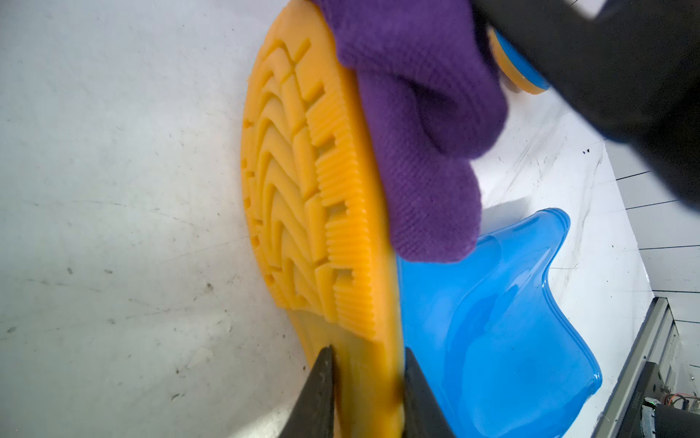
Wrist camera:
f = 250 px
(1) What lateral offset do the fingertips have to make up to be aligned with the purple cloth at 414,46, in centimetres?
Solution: 1.2 centimetres to the right
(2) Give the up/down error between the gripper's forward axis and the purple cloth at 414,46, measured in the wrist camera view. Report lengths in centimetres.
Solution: 9.5 centimetres up
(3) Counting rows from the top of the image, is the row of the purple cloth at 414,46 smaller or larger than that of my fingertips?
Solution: smaller
